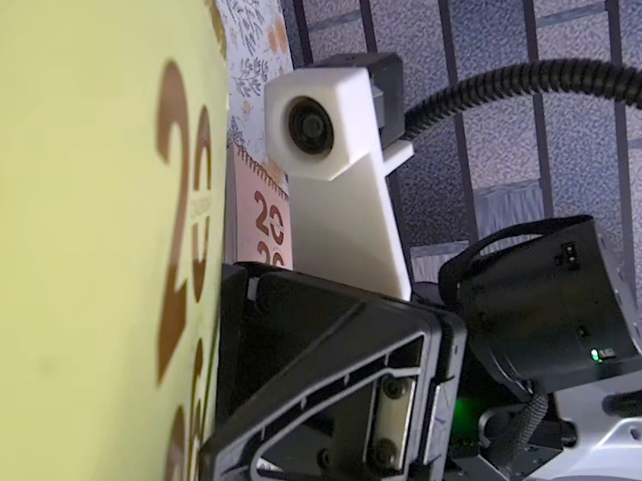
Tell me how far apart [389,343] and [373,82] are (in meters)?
0.077

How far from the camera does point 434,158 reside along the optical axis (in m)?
0.742

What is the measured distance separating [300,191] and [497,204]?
0.599 meters

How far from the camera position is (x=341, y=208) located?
7.35 inches

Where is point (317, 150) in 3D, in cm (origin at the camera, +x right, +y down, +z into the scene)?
(-0.2, -2.7, 17.5)

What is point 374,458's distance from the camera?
163 millimetres

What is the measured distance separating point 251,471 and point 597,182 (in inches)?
26.60

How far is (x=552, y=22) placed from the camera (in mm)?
669

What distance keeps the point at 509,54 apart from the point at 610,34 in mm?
105

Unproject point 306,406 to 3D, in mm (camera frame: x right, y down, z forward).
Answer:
(-5, 44, 153)

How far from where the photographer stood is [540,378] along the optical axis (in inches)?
9.03

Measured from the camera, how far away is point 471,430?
0.790 feet

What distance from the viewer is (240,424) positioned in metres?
0.142

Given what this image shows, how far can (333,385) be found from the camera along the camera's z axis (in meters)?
0.160

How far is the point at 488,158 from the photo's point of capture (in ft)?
2.386

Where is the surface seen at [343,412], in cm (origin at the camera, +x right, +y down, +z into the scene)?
(0.6, 4.8, 16.3)
